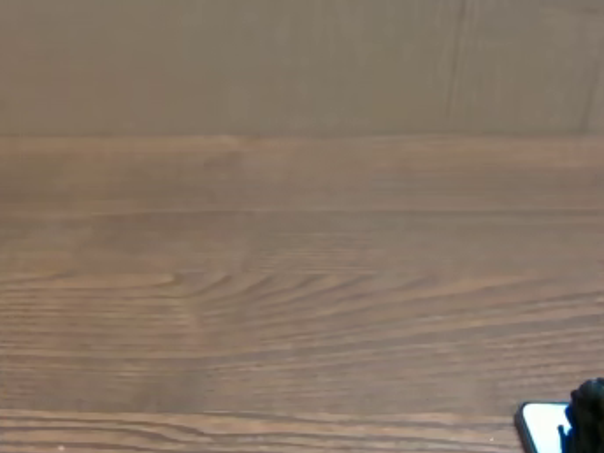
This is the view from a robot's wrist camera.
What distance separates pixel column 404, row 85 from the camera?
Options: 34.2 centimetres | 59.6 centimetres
59.6 centimetres
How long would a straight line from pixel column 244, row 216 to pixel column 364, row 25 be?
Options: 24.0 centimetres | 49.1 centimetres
24.0 centimetres
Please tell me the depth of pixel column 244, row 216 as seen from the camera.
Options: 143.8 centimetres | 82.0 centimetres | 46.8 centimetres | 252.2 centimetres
46.8 centimetres
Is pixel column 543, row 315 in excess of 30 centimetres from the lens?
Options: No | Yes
Yes
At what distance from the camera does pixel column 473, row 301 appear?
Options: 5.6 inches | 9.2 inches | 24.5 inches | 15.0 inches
15.0 inches
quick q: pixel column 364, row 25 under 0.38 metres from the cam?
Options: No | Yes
No
